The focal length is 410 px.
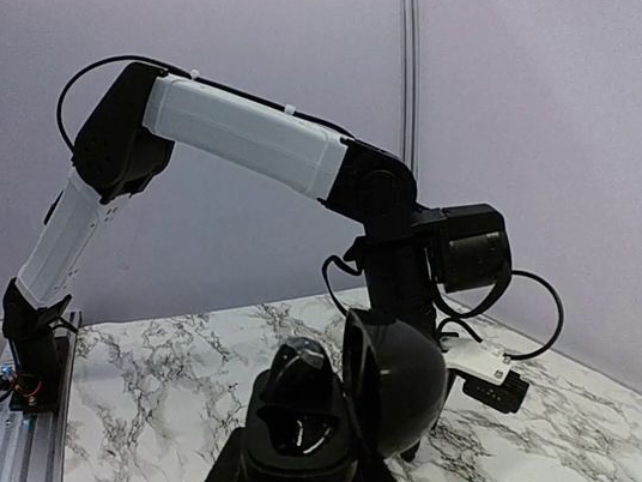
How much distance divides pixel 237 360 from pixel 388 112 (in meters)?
0.650

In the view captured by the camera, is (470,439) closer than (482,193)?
Yes

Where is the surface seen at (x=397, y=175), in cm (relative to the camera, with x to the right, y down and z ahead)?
(5.9, -5.0, 31.2)

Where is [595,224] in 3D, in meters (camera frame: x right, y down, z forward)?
(0.436, -0.024, 0.556)

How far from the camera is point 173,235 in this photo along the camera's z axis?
748 millimetres

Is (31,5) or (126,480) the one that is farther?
(31,5)

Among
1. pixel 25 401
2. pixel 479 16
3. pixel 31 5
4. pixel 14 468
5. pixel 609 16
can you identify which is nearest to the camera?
pixel 14 468

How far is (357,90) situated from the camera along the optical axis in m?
0.873

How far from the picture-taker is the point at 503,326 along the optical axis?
69.6cm

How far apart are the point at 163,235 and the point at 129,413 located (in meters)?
0.384

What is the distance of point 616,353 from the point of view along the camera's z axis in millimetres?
523

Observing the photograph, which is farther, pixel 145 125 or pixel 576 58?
pixel 576 58

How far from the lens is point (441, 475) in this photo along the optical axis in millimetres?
360

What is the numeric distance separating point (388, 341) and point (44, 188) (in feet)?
2.427

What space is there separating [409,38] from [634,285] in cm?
72.5

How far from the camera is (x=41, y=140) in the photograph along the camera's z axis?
590mm

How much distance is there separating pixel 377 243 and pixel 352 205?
0.037m

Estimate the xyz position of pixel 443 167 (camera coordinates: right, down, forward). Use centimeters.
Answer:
(26.9, -16.0, 86.8)

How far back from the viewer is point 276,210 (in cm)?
84.1

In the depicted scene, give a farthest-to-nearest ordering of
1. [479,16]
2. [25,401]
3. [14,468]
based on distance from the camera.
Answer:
1. [479,16]
2. [25,401]
3. [14,468]

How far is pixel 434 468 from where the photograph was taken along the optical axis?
371 millimetres

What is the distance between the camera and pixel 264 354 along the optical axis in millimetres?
596

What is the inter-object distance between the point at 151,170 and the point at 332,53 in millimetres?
579
